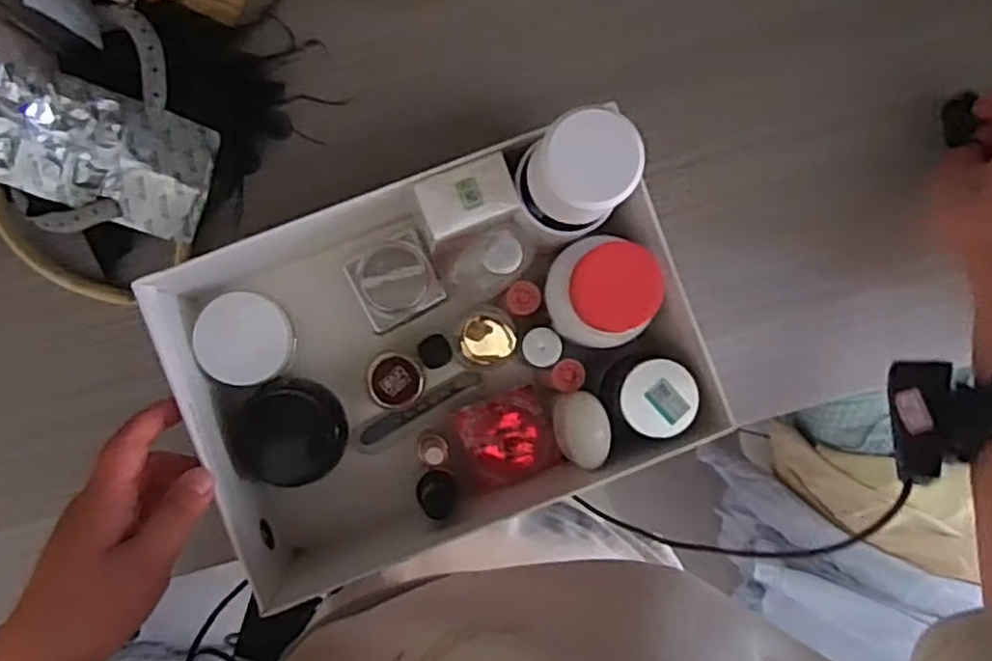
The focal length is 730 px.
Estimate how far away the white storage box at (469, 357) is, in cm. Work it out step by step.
Edges: (195, 452), (675, 261)
Actual size ≈ 33.2 cm
Size in pixels = √((675 - 195)² + (452 - 261)²) = 517 px
Distance = focal length × actual size / size in pixels = 730 × 33.2 / 517 = 46.9 cm
